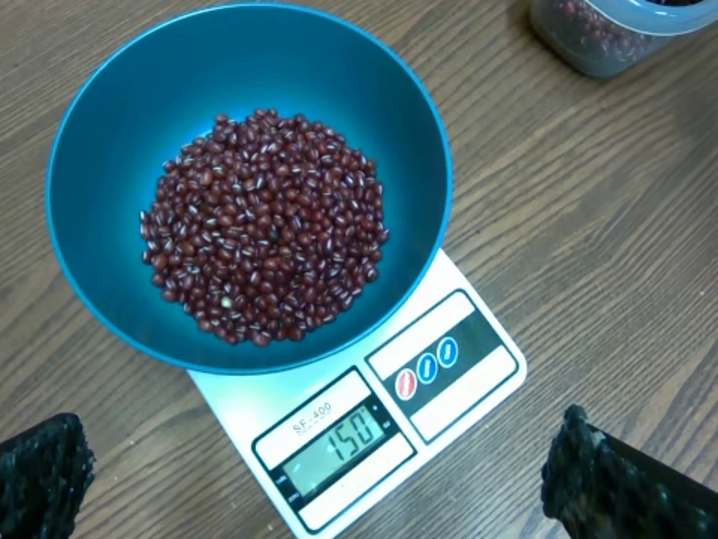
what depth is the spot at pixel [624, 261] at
Close to 31.2 cm.
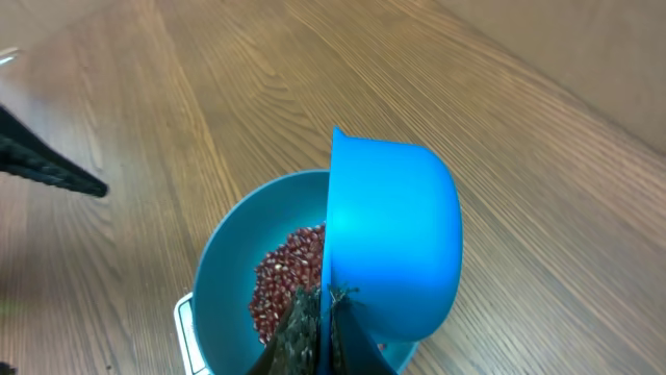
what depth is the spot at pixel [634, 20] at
Close to 28.4 cm.
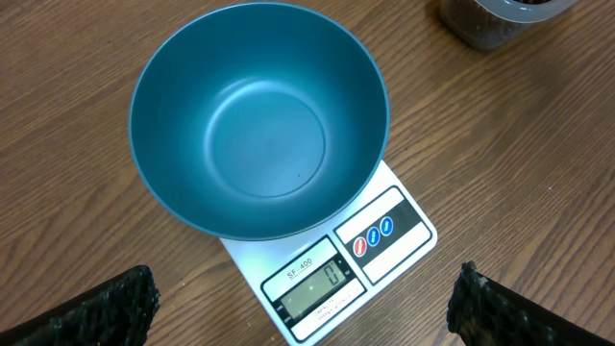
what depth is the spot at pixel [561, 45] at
Close to 33.8 cm.
